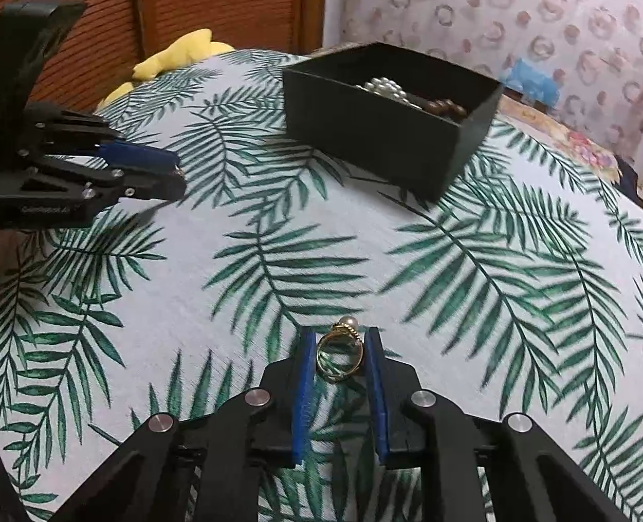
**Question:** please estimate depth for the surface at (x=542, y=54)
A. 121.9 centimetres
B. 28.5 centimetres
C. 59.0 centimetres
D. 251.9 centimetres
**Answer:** A. 121.9 centimetres

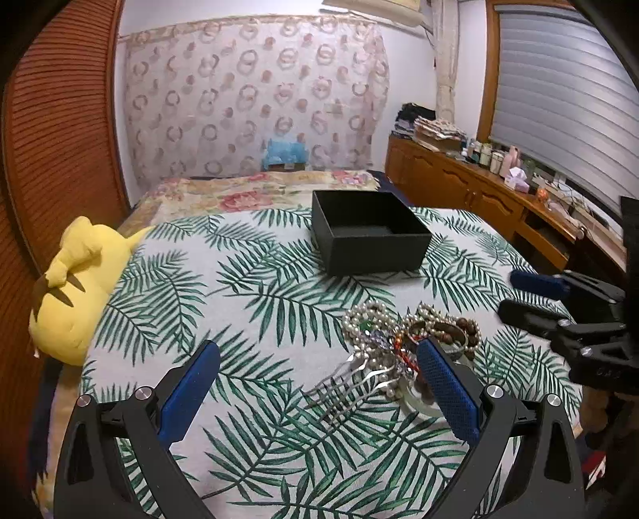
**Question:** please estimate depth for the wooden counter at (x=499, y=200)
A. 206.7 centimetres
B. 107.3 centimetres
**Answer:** B. 107.3 centimetres

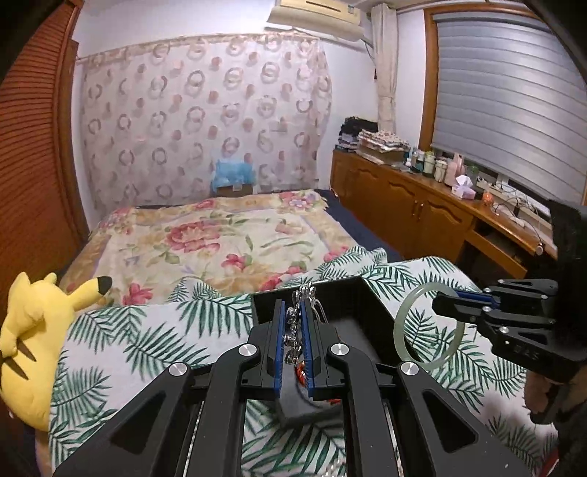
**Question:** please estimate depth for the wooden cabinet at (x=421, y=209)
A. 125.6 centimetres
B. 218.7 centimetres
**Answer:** A. 125.6 centimetres

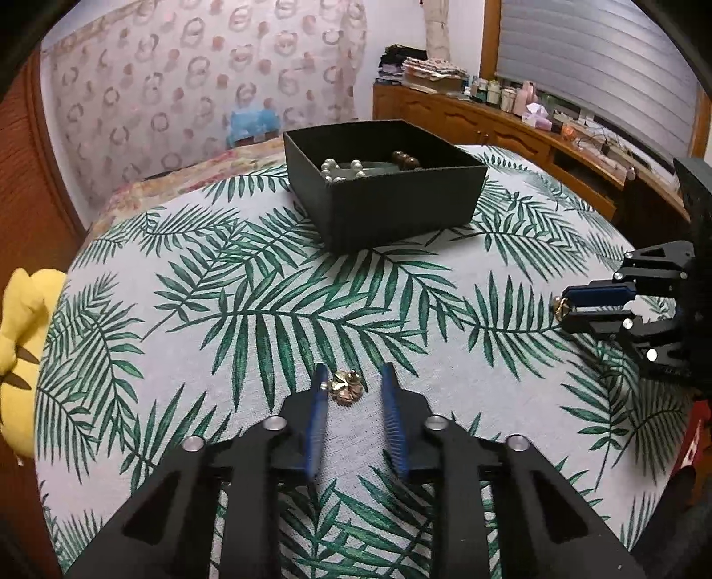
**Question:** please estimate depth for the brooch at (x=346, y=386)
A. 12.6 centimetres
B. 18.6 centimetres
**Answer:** A. 12.6 centimetres

